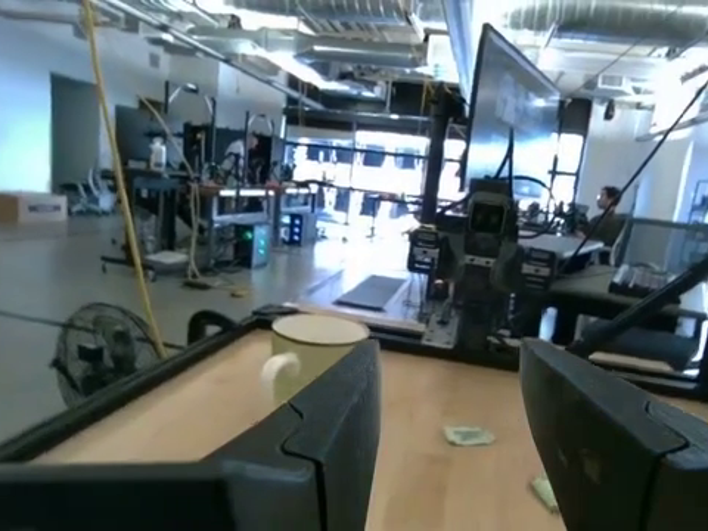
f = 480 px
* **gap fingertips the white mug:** 35 centimetres
